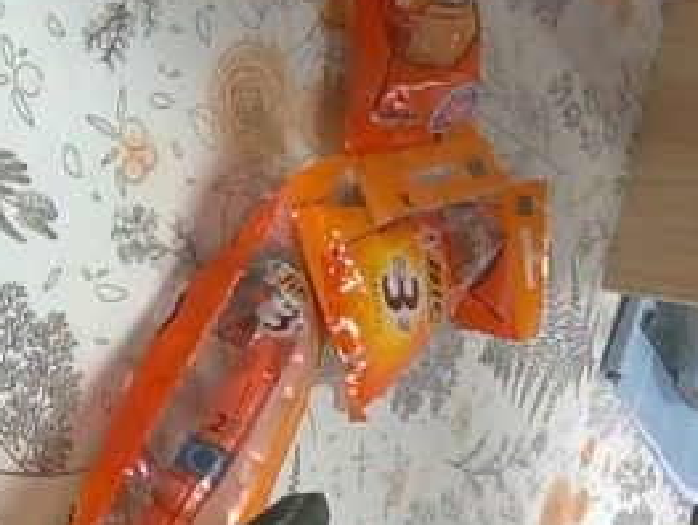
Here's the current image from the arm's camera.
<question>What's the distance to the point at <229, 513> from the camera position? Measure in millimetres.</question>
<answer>About 303 mm</answer>
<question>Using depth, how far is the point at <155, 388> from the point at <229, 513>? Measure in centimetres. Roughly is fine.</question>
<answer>About 4 cm</answer>
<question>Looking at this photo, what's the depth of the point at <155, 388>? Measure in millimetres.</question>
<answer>About 309 mm</answer>
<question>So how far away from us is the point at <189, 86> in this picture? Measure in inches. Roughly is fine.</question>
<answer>About 13 in</answer>
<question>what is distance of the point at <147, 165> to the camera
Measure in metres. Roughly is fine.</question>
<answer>About 0.32 m</answer>
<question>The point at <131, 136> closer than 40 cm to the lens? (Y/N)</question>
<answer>Y</answer>
